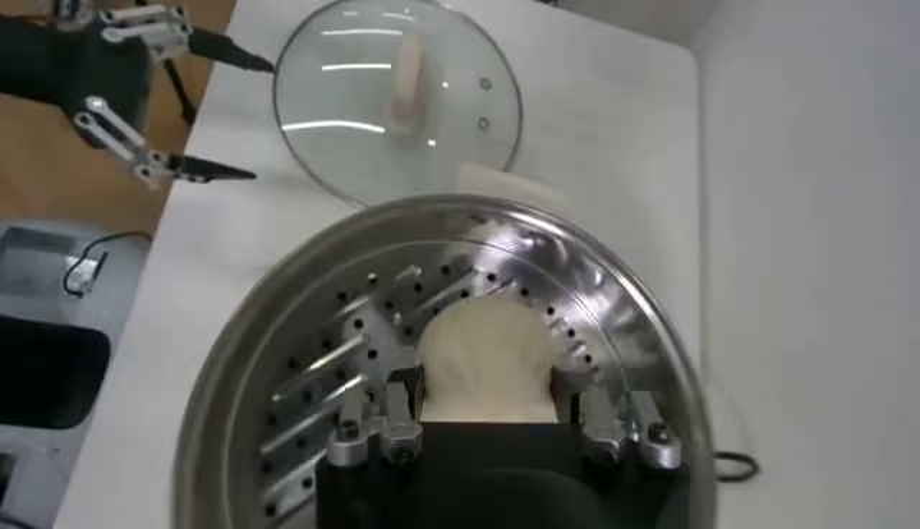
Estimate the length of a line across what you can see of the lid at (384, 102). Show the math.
Physical size ≈ 28.2 cm
Edges: (275, 102), (519, 102)
Size in the image = 519 - 275 = 244 px
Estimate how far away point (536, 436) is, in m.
0.15
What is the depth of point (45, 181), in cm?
106.8
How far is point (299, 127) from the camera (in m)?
0.51
